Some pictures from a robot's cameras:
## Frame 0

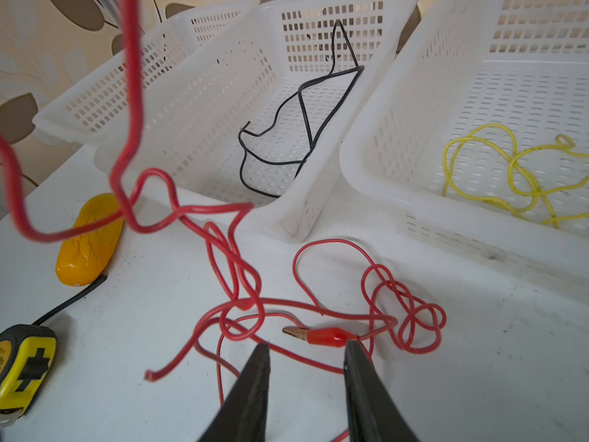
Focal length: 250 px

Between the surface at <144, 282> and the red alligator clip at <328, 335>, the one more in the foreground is the red alligator clip at <328, 335>.
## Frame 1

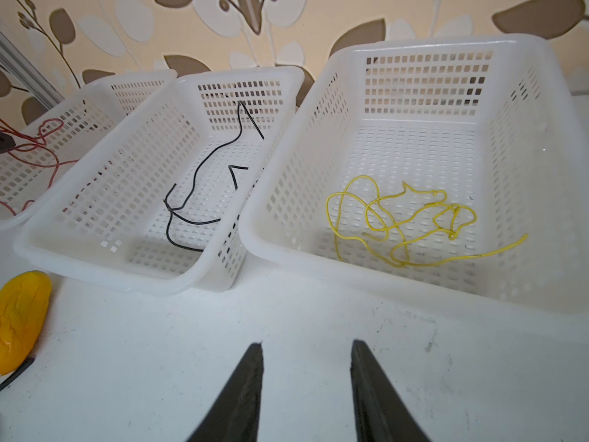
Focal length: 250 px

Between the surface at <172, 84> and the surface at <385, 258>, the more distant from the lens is the surface at <172, 84>.
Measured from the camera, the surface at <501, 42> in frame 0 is 11.5 inches away.
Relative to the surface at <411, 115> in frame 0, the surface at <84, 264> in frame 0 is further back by 3.5 inches.
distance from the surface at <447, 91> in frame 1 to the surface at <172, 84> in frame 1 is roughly 17.8 inches
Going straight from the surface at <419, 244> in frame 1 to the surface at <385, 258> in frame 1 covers 1.6 inches.
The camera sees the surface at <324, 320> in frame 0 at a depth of 8.5 inches.
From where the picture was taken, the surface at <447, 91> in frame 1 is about 13.7 inches away.
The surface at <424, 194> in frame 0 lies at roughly 5.1 inches from the camera.
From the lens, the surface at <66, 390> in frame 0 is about 10.2 inches away.
